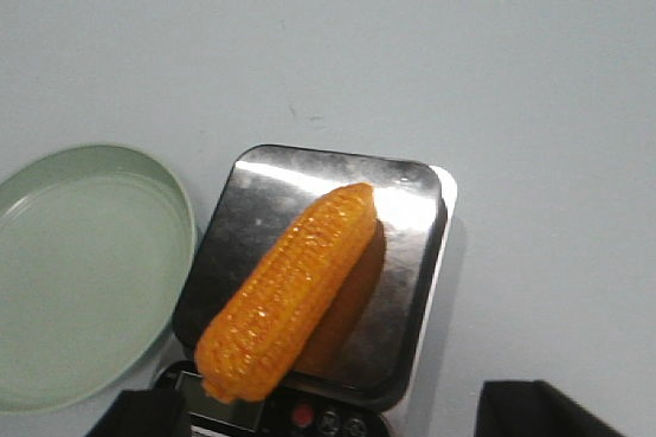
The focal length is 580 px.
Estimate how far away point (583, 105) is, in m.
0.38
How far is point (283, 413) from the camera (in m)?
0.31
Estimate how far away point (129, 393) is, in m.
0.11
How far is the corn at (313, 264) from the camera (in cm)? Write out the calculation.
True size ≈ 13.4 cm
Edges: (211, 394), (372, 189)
Size in pixels = √((372 - 211)² + (394 - 189)²) = 261 px
Distance from the camera = focal length · true size / size in pixels = 580 · 13.4 / 261 = 29.8 cm
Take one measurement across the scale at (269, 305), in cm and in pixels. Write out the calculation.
True size ≈ 14.0 cm
Edges: (186, 283), (419, 346)
Size in pixels = √((419 - 186)² + (346 - 283)²) = 241 px
